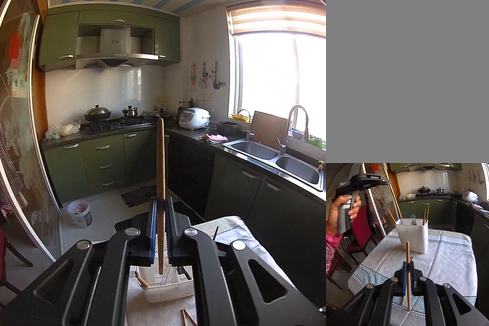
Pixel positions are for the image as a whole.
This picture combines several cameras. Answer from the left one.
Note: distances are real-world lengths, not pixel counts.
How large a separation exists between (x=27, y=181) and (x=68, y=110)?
1.230 metres

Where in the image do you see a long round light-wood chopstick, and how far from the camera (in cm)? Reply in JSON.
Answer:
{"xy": [160, 175], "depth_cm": 13.9}

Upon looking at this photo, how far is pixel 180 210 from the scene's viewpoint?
5.095 feet

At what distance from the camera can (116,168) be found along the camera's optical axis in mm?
1716

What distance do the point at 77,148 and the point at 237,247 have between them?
1609mm

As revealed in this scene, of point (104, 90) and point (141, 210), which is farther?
point (104, 90)

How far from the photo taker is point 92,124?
166.8cm

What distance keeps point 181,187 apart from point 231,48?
1639 mm

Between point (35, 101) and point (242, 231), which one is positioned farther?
point (35, 101)

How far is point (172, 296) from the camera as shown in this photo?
9.82 inches

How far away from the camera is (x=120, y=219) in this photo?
145.8cm

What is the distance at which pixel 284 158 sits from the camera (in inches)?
35.74

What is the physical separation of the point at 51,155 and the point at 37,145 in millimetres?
213

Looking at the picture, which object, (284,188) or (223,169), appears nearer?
(284,188)

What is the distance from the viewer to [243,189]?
924mm

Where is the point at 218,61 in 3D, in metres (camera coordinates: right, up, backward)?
(0.626, 1.145, -1.385)

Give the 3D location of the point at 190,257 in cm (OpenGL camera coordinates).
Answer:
(1.5, -5.0, -7.0)

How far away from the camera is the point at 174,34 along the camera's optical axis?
5.075 ft
